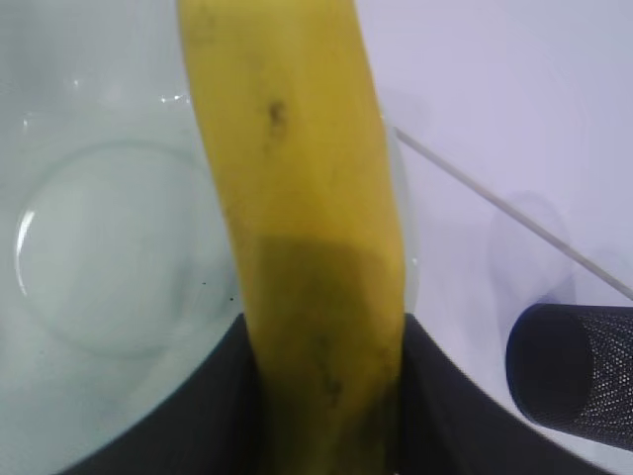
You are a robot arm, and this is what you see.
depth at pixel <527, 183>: 0.338 m
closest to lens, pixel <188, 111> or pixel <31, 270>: pixel <31, 270>
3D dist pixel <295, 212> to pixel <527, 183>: 0.298 m
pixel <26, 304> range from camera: 0.185 m
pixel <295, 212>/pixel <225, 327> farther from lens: pixel <225, 327>
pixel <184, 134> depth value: 0.214 m
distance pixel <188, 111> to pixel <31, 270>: 0.090 m
